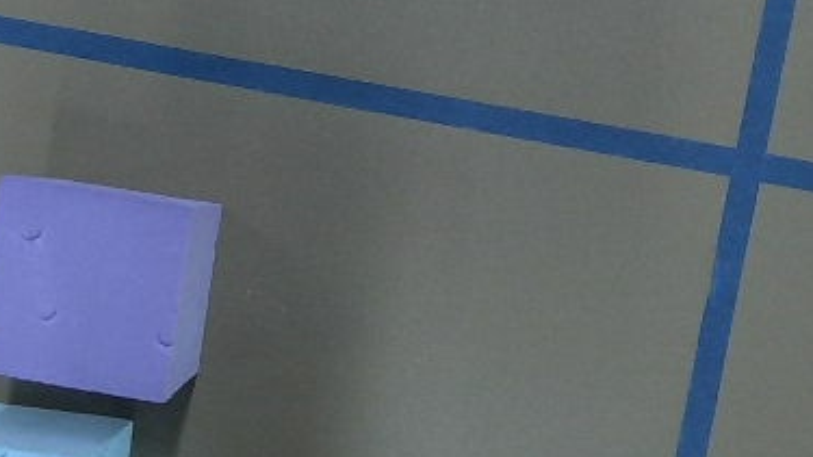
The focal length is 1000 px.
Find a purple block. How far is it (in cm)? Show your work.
Position in the image: (96, 273)
Opposite edges: (80, 388), (111, 189)
Apparent span = √((111 - 80)² + (388 - 189)²) = 201 px
Real span ≈ 6.0 cm
Depth = focal length × real span / apparent span = 1000 × 6.0 / 201 = 29.9 cm
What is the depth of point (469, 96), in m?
0.351
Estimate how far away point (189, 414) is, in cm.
35.7
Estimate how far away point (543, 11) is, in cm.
34.9
